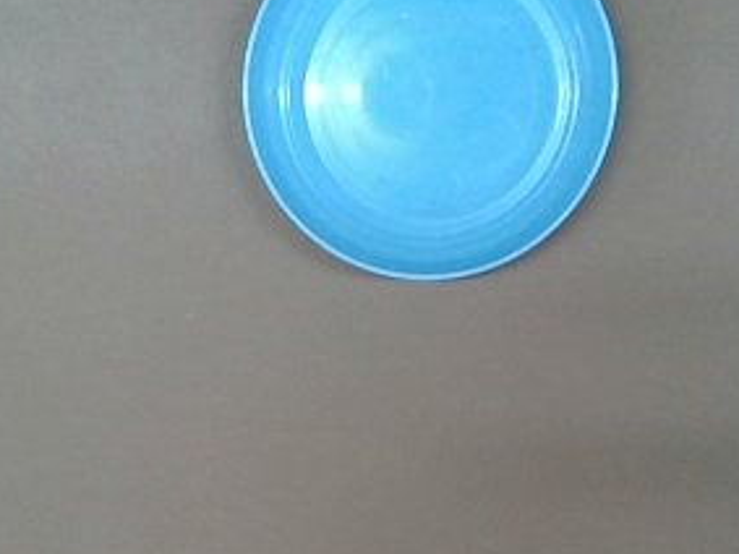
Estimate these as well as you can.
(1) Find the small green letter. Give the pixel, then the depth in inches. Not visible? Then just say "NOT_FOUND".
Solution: NOT_FOUND
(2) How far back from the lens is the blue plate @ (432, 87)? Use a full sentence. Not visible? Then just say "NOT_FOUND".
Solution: The distance from the camera to the blue plate @ (432, 87) is 22.5 inches.
